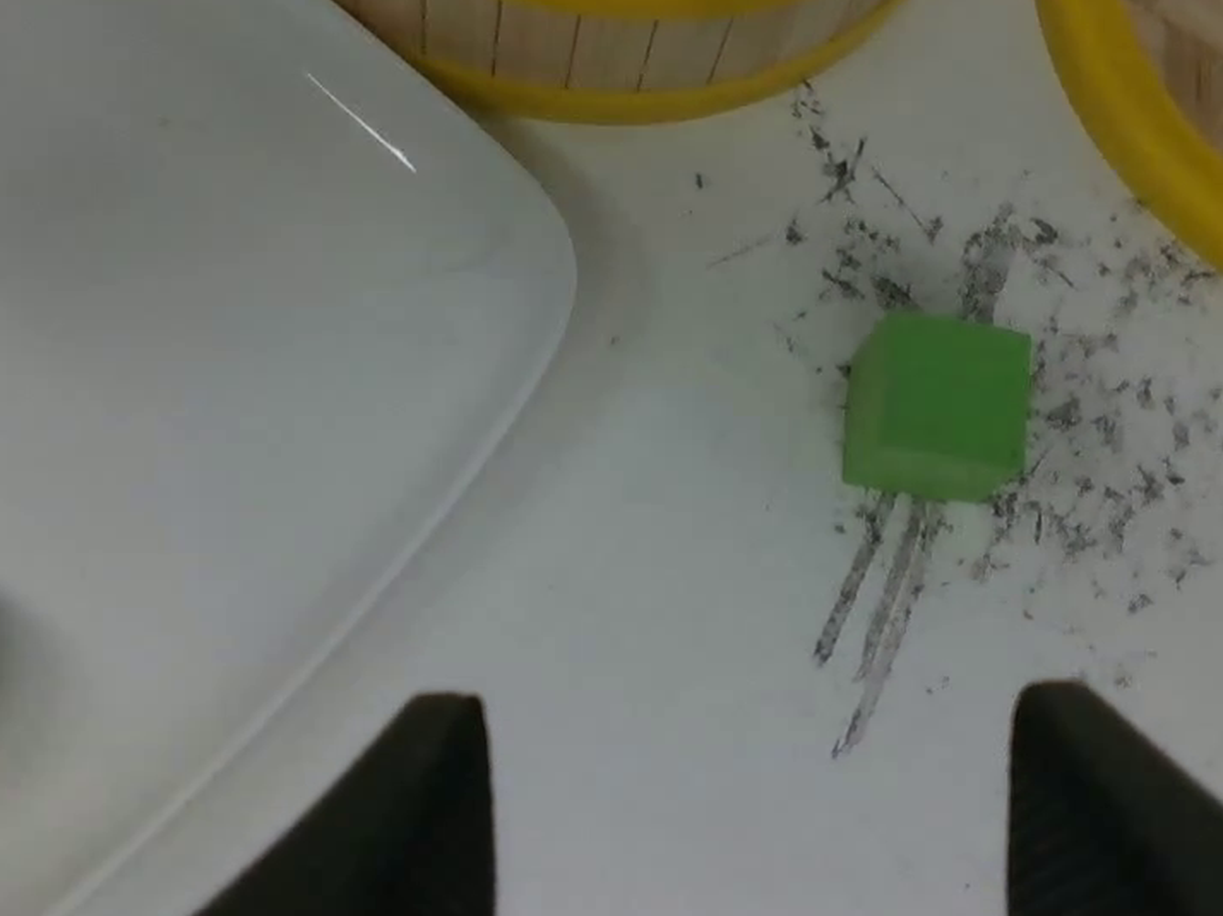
Operator: Edge to edge, how wide is the cube, in m?
Robot: 0.043
